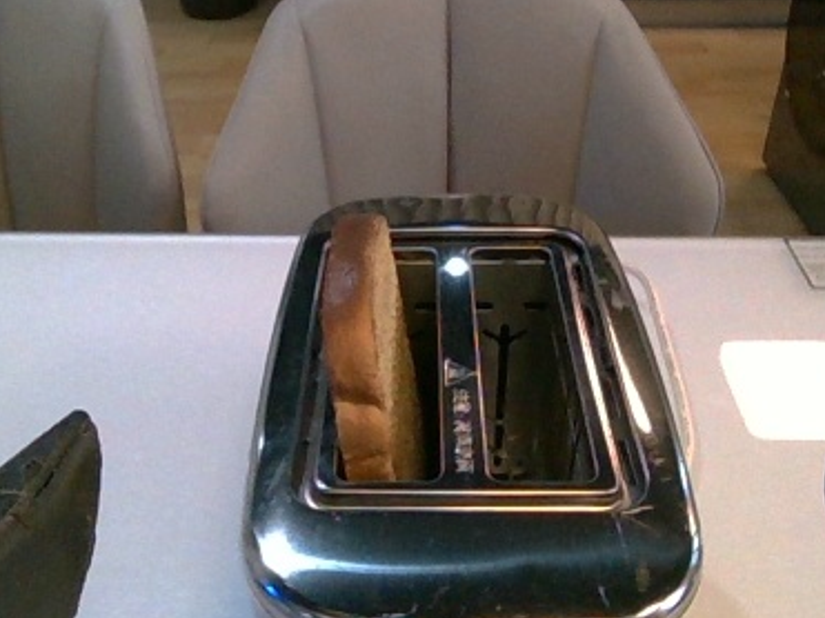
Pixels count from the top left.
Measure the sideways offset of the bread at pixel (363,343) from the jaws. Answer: Left 0.017 meters.
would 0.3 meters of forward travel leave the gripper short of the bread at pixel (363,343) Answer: No.
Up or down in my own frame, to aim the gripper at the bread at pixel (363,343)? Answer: Down.
